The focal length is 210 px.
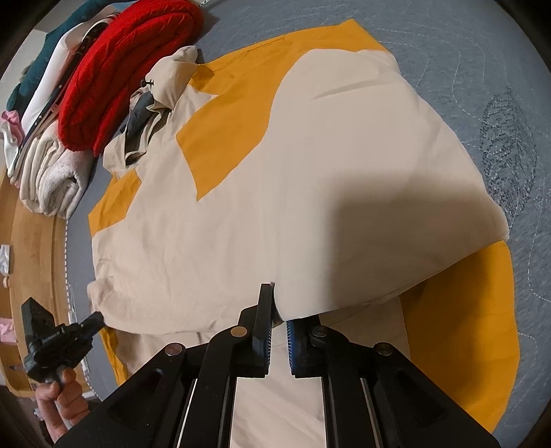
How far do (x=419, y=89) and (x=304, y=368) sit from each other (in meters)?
0.211

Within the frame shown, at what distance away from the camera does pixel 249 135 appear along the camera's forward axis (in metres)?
0.172

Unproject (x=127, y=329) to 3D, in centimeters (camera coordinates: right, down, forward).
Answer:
(-20.9, 13.5, 22.3)

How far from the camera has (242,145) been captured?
0.175 meters

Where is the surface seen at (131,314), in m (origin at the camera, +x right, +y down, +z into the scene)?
(-0.203, 0.113, 0.232)

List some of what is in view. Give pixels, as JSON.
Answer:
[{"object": "red knitted garment", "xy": [127, 69]}]

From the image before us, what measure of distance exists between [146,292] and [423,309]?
275 mm

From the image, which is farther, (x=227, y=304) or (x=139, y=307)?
(x=139, y=307)

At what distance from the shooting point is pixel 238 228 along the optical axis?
163mm

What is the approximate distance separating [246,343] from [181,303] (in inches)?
5.55

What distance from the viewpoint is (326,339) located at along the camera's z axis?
0.072 m

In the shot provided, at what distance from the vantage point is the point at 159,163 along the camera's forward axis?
0.759 ft

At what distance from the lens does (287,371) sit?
0.430 ft

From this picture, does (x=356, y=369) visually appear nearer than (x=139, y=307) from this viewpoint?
Yes

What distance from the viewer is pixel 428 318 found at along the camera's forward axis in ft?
0.322

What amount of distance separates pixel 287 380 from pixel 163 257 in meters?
0.174

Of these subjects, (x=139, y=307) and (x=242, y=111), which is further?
(x=139, y=307)

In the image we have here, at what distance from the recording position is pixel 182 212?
0.677 ft
